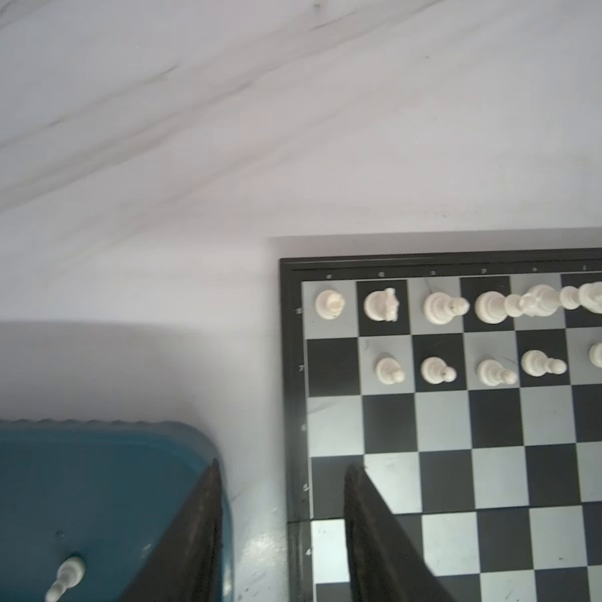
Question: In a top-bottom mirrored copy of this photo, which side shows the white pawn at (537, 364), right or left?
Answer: right

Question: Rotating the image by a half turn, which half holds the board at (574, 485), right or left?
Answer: left

